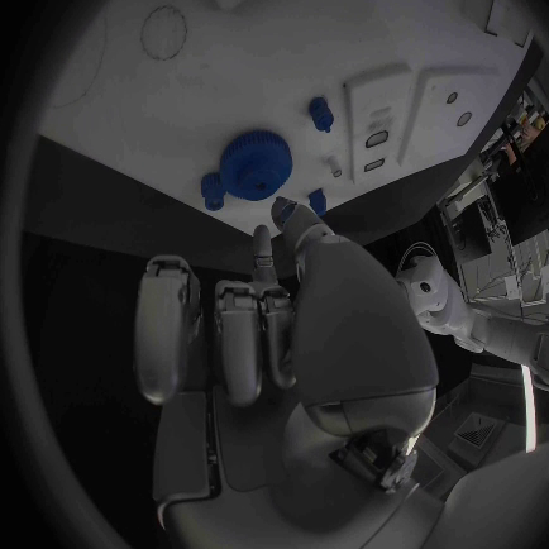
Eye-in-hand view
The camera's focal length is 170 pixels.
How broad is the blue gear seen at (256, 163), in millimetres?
55 mm
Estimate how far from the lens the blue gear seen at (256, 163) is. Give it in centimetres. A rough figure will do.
12 cm
